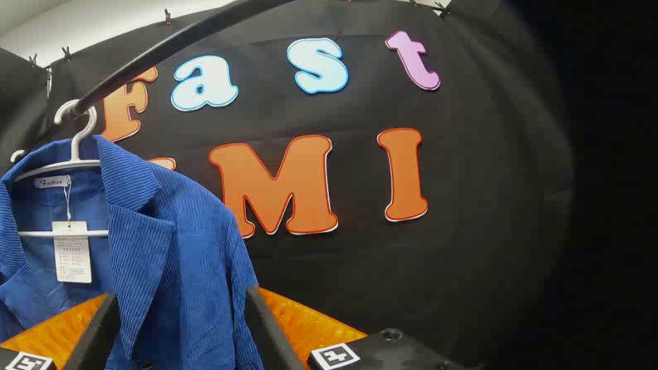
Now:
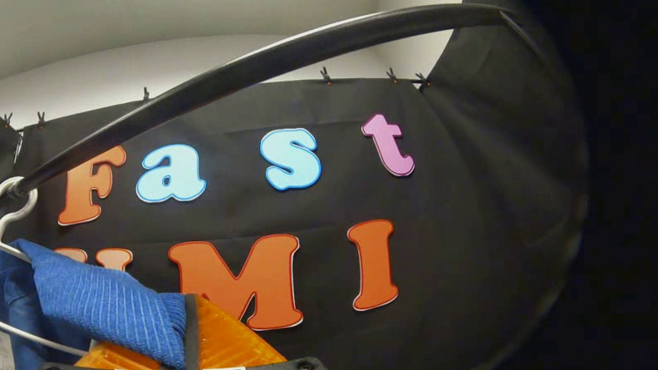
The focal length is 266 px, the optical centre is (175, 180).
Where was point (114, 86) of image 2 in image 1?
[134, 13]
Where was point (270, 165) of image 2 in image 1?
[298, 71]
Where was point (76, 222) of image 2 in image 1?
[119, 138]
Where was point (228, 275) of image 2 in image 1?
[266, 175]
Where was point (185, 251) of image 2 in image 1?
[224, 153]
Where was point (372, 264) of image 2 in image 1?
[402, 172]
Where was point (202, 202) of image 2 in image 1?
[236, 106]
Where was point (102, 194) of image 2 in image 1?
[139, 109]
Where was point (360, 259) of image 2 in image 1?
[390, 165]
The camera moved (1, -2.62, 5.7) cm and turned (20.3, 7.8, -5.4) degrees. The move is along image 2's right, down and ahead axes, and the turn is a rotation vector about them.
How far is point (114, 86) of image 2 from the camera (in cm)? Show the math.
Same point in image 1: (134, 13)
Lens distortion: too large to triangulate
Depth by eye: about 170.1 cm
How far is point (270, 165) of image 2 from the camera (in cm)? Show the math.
Same point in image 1: (298, 71)
Lens distortion: too large to triangulate
Depth by eye: about 86.5 cm
